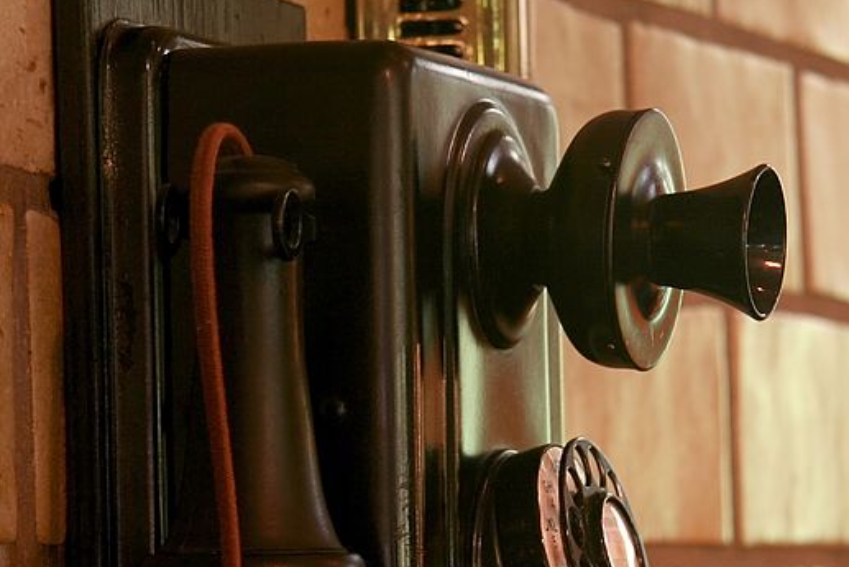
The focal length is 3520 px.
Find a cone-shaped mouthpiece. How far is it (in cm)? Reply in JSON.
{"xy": [723, 240], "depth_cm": 106.7}
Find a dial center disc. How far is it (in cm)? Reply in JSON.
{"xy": [623, 551], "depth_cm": 110.9}
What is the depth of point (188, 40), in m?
1.075
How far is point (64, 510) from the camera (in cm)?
105.4
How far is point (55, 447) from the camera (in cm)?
105.3
